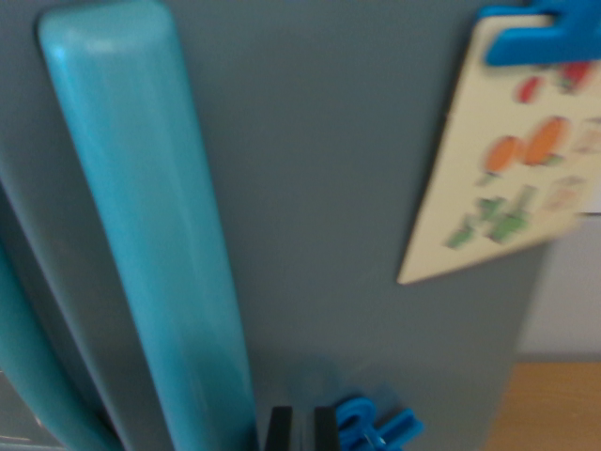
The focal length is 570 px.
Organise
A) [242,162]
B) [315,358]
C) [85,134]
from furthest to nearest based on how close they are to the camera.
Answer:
[315,358] → [242,162] → [85,134]

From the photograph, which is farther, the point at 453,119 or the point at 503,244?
the point at 503,244

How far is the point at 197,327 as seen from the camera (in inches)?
4.21

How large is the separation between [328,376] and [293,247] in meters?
0.06

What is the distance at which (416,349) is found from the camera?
192mm

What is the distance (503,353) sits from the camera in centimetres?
23.6

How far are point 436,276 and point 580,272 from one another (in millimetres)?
412

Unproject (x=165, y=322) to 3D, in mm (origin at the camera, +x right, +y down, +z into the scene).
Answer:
(-25, 16, 104)

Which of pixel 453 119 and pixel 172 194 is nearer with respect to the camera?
pixel 172 194

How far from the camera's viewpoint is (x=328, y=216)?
134 millimetres

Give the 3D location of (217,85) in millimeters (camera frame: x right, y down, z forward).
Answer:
(-15, -26, 101)

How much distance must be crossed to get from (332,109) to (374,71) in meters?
0.01

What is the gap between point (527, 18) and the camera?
125 mm

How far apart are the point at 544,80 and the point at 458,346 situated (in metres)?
0.10

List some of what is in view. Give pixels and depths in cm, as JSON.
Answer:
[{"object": "grey fridge door", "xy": [338, 216], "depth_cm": 13.5}, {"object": "small blue clip", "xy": [376, 427], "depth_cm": 20.4}, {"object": "long teal handle", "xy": [150, 235], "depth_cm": 9.4}, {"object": "cream card", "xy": [498, 178], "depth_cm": 15.6}]

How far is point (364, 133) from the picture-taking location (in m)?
0.12

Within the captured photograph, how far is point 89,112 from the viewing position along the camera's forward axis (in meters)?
0.08

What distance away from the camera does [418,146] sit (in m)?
0.14
